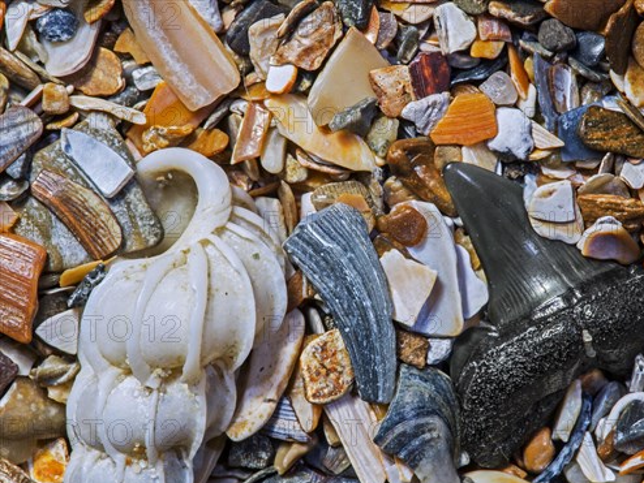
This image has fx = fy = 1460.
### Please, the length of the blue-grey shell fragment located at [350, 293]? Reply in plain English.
Roughly 0.4 in.

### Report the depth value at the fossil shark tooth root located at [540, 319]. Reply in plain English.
Somewhere near 3.2 in.

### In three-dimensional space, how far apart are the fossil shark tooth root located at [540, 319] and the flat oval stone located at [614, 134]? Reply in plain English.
Somewhere around 0.4 in.

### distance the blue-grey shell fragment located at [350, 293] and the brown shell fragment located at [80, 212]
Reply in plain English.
Straight line: 0.6 in.

